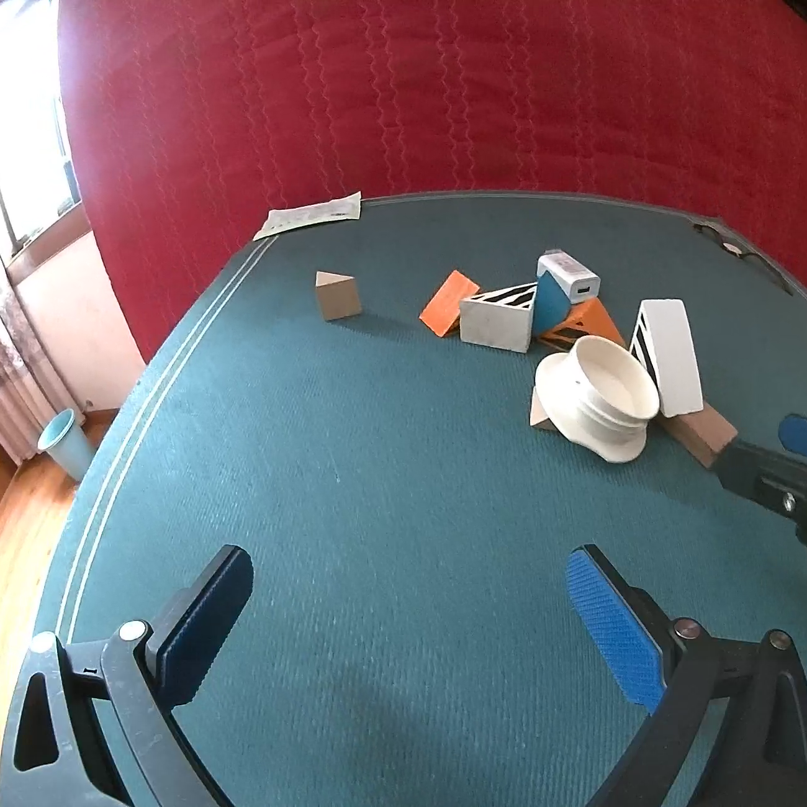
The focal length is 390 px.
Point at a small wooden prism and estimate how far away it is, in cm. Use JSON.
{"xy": [339, 295], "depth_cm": 26.8}
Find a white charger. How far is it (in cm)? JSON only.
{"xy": [568, 280], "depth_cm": 22.9}
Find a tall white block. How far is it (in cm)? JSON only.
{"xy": [668, 357], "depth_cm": 15.0}
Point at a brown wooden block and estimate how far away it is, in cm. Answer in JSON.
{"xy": [708, 435], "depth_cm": 15.2}
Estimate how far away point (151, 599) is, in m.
0.142
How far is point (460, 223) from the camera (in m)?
0.406
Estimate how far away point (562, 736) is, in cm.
9.5
